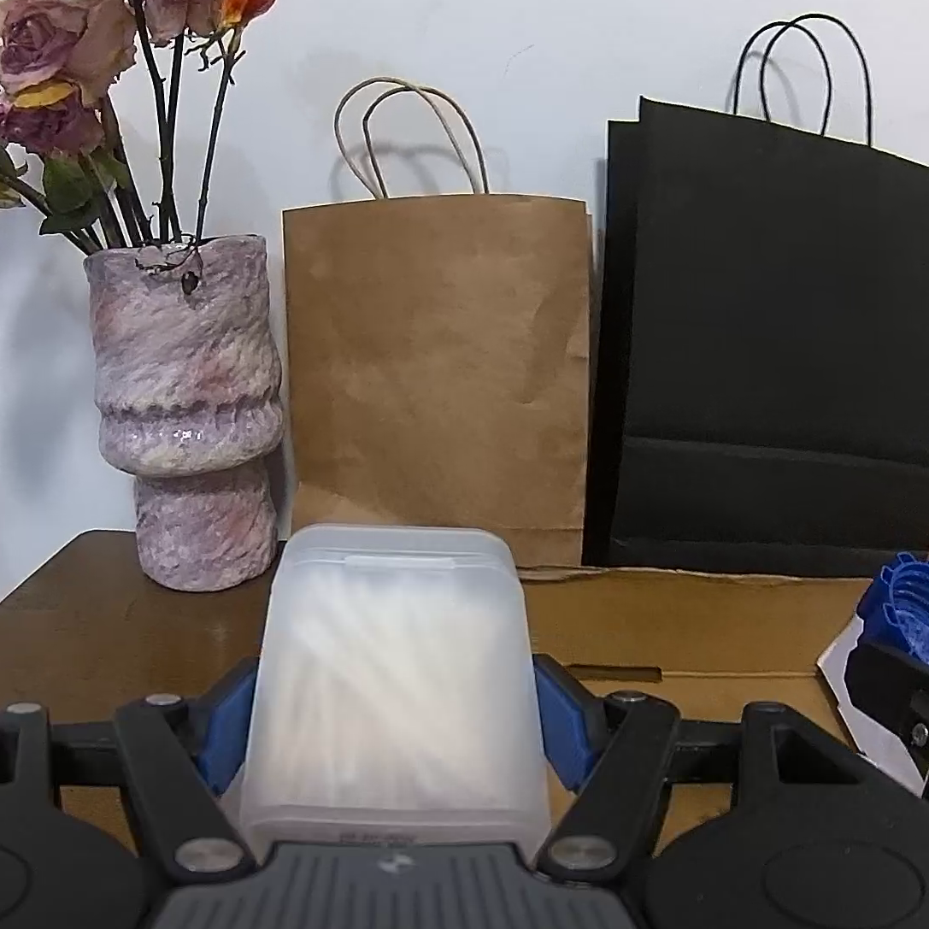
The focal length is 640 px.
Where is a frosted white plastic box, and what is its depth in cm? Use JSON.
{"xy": [394, 677], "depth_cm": 12.2}
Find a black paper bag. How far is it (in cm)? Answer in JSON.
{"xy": [779, 352], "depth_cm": 32.5}
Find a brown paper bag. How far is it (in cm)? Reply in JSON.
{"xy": [437, 369], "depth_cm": 40.9}
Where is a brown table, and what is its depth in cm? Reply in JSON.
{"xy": [78, 626], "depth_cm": 40.6}
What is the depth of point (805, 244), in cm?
29.7
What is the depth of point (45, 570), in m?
0.475
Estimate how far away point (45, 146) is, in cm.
26.4
